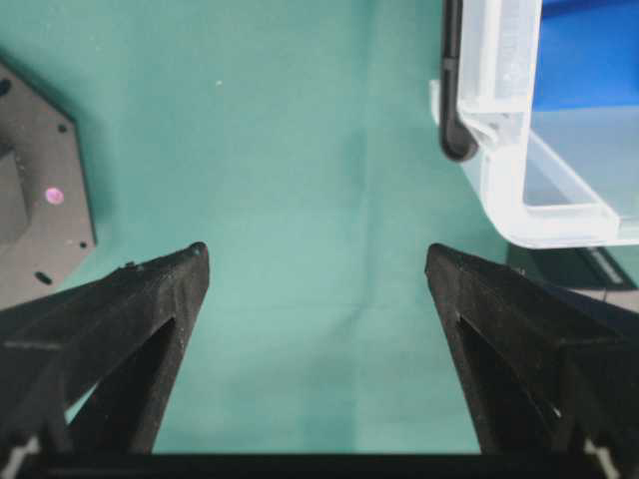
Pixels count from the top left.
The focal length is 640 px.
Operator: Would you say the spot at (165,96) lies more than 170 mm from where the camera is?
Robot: yes
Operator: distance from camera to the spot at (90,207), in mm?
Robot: 418 mm
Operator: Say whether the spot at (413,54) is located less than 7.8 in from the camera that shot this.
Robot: no
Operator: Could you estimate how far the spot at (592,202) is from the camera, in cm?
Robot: 27.4 cm
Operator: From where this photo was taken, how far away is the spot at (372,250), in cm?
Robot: 44.1 cm
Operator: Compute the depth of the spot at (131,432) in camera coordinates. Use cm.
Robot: 12.4 cm
